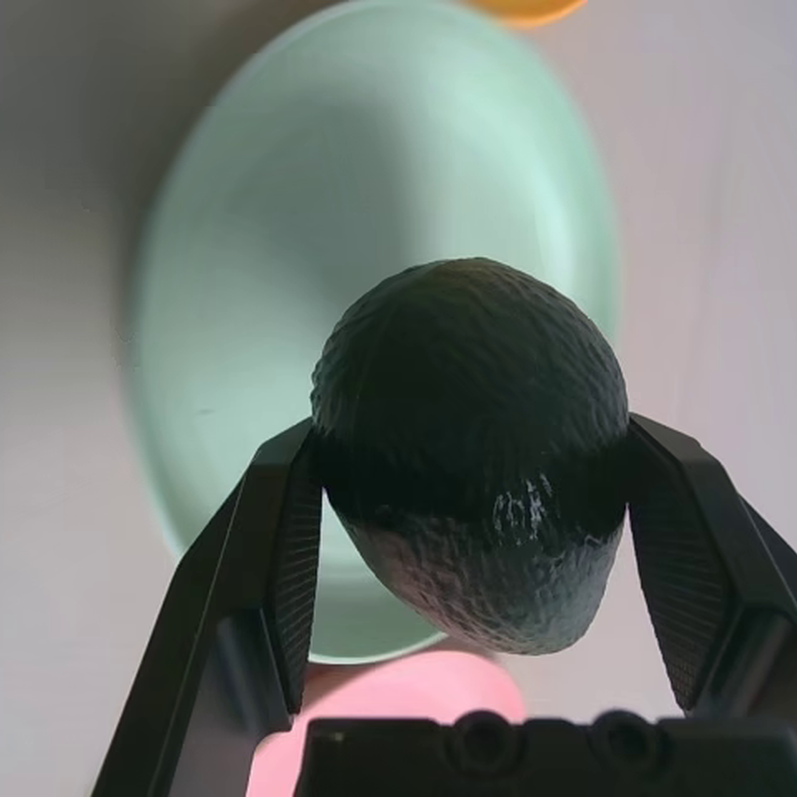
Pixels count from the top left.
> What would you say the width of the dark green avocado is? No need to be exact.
2 inches
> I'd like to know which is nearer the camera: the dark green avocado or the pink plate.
the dark green avocado
